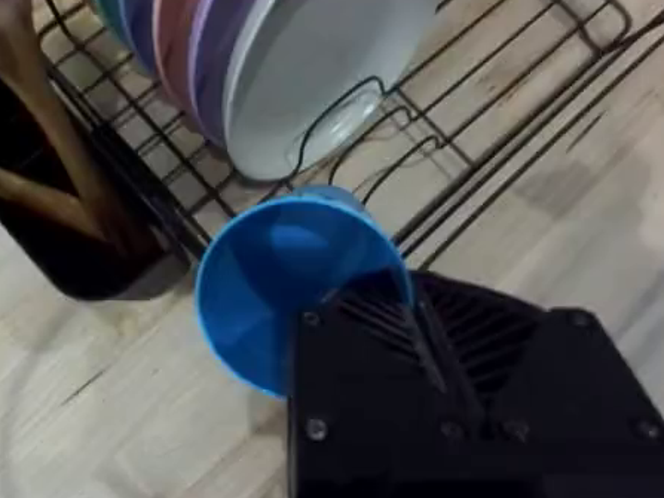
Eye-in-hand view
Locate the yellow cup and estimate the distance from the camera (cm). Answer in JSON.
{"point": null, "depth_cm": null}
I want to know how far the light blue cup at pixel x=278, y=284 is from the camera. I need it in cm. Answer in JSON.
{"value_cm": 20.8}
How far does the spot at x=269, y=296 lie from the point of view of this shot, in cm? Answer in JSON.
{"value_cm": 20.5}
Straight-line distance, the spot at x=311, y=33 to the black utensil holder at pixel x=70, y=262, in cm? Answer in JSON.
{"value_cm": 17.7}
